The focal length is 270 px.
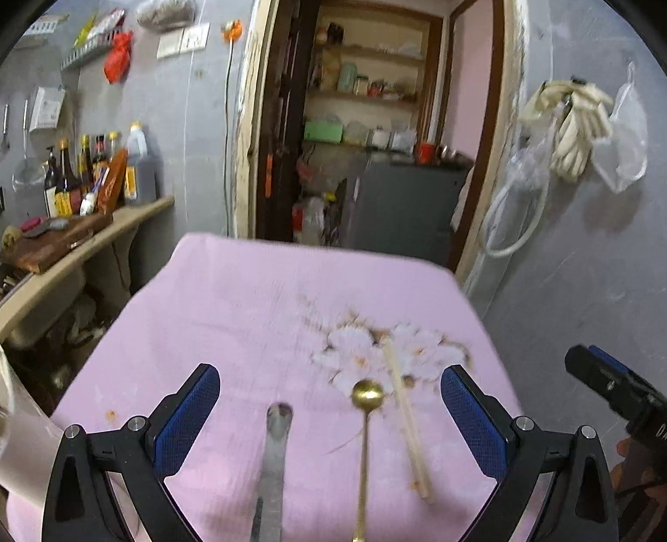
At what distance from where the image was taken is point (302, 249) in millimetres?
450

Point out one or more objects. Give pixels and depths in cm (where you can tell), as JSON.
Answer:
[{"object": "cutting board", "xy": [52, 243]}, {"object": "grey wall", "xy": [596, 248]}, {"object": "pink flowered cloth", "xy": [248, 308], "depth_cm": 31.5}, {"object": "silver spoon", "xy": [275, 457], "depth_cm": 16.2}, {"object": "doorway", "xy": [364, 118], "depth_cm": 172.5}, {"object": "gold spoon", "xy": [364, 435], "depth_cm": 18.9}]

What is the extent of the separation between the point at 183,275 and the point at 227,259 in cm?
7.6

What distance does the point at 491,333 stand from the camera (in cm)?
75.3

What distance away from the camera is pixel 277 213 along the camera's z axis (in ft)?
4.87

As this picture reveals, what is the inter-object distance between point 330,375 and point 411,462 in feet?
0.38

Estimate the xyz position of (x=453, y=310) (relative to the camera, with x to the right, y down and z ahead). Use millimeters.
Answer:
(175, 56, 359)

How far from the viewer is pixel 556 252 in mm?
500

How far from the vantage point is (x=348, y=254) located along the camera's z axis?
45.8 centimetres

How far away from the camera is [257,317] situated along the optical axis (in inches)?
11.98

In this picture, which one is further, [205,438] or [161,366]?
[161,366]

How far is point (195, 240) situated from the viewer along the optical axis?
1.388 ft

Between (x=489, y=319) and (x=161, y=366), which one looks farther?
(x=489, y=319)

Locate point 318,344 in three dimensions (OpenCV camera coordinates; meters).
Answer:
(-0.016, 0.079, 0.281)

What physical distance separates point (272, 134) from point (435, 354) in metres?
1.41

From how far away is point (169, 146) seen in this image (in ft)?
2.02

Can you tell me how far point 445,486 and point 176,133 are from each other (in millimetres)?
906
